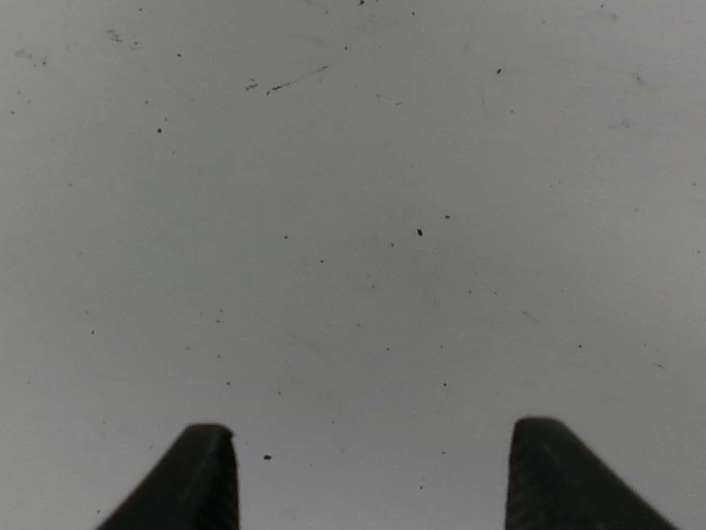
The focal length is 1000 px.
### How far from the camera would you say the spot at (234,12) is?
0.370 m

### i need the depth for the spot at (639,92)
0.362 m

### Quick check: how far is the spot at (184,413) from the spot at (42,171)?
0.100 m

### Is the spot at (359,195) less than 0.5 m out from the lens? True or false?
true

